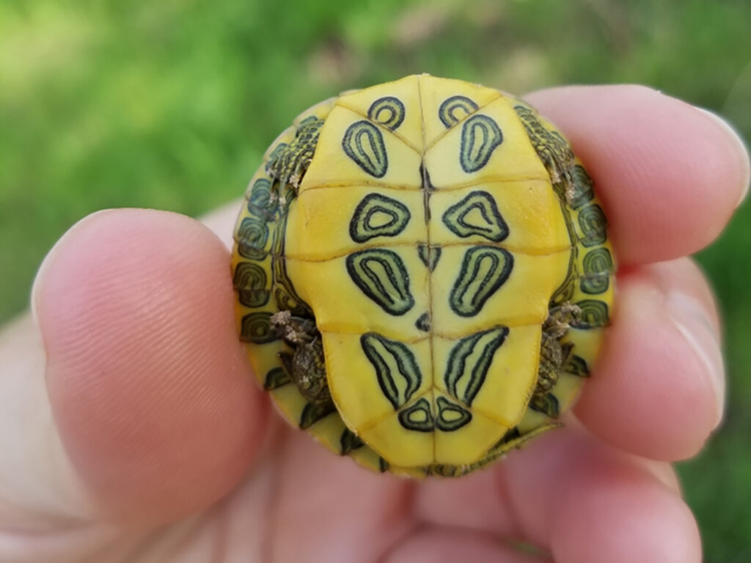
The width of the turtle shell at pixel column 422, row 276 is 3.0 cm.
